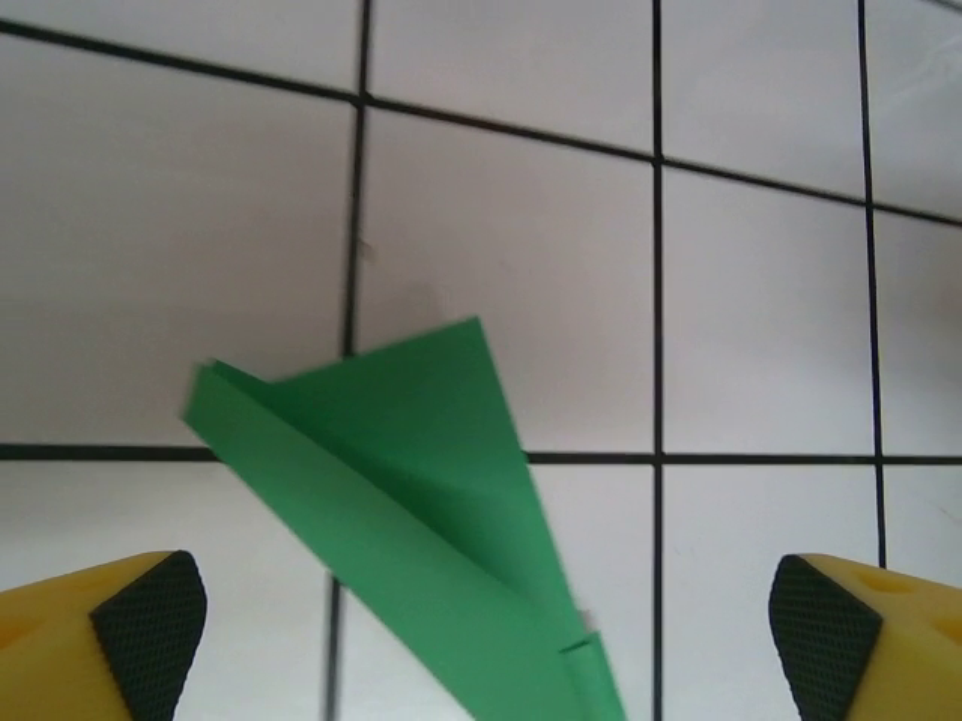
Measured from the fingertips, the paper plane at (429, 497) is 6.6 cm away.
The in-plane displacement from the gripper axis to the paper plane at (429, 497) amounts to 1.5 cm to the left and 3.0 cm down.
